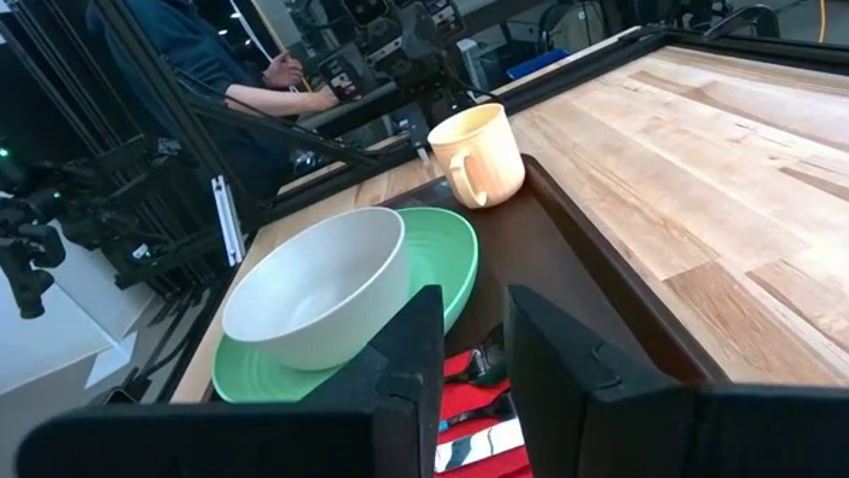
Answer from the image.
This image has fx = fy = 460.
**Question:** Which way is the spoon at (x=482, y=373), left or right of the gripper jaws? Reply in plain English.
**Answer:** Should be right.

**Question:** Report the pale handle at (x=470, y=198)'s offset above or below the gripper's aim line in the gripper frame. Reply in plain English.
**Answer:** Move the gripper 8.4 centimetres down.

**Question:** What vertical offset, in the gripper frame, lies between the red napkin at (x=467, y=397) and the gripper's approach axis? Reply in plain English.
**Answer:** 15.2 centimetres down.

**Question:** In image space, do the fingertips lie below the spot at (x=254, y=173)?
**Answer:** Yes.

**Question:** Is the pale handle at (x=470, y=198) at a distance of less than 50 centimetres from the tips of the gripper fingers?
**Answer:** yes

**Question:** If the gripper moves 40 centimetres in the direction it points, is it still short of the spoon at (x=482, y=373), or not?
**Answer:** no

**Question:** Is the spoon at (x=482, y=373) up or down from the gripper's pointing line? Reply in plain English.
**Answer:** Move down.

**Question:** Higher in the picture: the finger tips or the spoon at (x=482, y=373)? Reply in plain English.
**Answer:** In the picture, the finger tips appear higher than the spoon at (x=482, y=373).

